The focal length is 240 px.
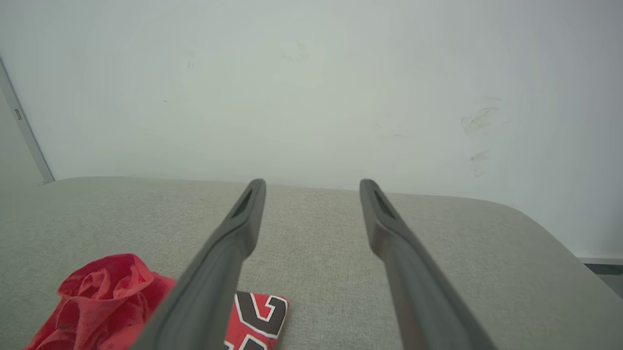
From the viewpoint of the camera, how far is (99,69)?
69.6 centimetres

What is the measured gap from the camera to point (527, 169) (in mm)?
590

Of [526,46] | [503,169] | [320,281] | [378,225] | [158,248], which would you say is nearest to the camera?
[378,225]

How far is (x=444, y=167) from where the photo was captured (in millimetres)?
625

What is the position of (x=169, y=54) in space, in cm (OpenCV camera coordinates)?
(-38.5, -31.8, 64.1)

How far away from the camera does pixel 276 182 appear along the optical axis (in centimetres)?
72.7

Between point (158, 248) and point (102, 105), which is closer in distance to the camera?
point (158, 248)

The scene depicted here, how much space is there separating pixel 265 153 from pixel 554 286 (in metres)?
0.63

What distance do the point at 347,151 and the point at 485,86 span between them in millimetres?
354

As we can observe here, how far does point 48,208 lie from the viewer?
432 millimetres

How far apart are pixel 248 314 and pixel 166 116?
696 millimetres

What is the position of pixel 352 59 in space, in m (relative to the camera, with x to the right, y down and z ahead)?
(0.102, -0.267, 0.568)

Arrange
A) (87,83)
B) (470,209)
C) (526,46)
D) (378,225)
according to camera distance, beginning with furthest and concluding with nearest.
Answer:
(87,83) → (526,46) → (470,209) → (378,225)

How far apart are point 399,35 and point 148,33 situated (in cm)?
65.1

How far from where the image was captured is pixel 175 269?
0.29 meters

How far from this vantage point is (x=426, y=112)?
0.58m

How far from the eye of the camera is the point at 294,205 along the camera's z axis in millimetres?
422

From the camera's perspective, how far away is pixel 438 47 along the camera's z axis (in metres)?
0.53

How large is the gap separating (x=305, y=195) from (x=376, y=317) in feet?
0.89

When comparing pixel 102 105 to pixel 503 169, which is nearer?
pixel 503 169

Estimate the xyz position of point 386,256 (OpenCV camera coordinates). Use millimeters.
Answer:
(25, 28, 77)

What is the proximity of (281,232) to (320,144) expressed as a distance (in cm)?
36.2
